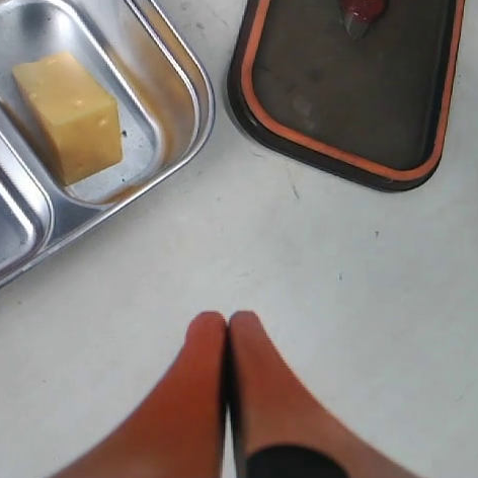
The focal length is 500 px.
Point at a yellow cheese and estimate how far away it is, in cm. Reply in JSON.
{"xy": [75, 111], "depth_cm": 23.3}
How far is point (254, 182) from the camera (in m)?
0.301
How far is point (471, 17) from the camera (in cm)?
38.6
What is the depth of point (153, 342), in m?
0.264
